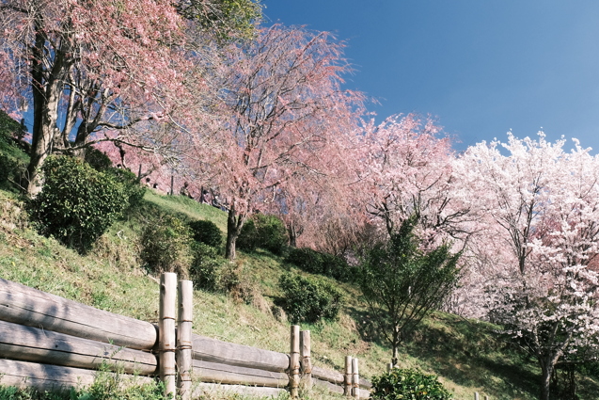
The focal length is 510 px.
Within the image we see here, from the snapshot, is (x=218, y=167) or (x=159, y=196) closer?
(x=218, y=167)

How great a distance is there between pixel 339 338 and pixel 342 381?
5518mm

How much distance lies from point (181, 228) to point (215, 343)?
759cm

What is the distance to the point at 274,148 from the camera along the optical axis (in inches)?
651

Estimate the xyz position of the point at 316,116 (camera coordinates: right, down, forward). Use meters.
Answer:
(0.56, -2.80, 16.75)

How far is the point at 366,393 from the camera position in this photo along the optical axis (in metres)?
10.2

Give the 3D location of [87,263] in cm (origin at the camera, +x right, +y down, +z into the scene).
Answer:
(-378, 111, 917)

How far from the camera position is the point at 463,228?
23.0 m

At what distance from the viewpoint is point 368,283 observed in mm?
14113

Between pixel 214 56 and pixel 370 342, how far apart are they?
960 cm

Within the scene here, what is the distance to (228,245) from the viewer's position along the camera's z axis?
1603 centimetres

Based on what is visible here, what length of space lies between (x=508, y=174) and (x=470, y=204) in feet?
7.36

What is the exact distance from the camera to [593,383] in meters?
20.3

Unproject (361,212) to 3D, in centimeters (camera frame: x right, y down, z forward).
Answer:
(256, 48, 2099)

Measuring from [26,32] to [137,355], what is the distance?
732 centimetres

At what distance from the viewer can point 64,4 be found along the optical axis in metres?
8.51

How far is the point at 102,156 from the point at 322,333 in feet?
30.3

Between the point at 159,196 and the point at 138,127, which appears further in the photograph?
the point at 159,196

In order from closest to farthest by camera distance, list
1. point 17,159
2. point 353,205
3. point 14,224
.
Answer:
point 14,224 < point 17,159 < point 353,205

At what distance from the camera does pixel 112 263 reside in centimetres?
1023

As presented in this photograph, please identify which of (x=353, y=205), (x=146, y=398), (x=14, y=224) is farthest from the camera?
(x=353, y=205)

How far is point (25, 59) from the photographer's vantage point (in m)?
11.3

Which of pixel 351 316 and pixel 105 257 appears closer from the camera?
pixel 105 257
